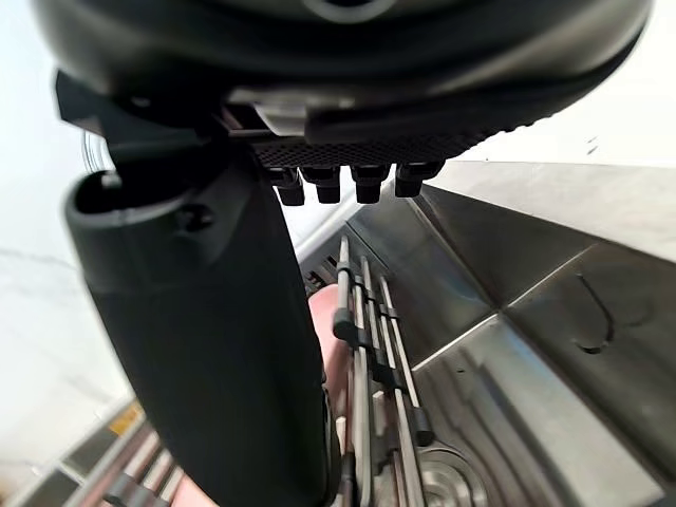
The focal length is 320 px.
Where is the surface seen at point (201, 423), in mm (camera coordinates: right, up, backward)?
(-27, -31, -62)

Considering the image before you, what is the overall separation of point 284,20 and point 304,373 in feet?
0.214

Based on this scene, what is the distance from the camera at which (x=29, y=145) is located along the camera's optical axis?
17.80 inches

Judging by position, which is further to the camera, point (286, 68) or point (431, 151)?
point (431, 151)

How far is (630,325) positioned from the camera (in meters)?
0.259

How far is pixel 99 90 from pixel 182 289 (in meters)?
0.033

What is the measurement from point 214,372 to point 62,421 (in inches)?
30.96

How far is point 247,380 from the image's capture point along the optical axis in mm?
63

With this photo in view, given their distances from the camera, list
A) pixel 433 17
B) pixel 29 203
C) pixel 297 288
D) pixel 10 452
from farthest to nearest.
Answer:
pixel 10 452
pixel 29 203
pixel 297 288
pixel 433 17

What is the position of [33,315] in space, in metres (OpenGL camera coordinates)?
(-0.517, -0.094, -0.529)

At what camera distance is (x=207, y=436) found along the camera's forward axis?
2.46 inches

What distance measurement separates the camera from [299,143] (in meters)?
0.070

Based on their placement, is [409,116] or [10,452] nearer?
[409,116]

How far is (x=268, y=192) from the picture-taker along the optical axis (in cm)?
6.2

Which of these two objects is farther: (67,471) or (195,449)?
(67,471)

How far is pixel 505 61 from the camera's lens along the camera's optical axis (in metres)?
0.049

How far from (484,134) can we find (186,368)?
7.2 centimetres

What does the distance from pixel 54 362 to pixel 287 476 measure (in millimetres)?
704

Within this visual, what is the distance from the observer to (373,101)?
53mm

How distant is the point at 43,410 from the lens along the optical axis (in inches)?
23.08

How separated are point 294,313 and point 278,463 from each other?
0.108 ft

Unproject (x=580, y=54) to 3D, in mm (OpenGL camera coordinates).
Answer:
(37, 32, -49)

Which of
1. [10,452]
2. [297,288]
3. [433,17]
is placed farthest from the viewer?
[10,452]
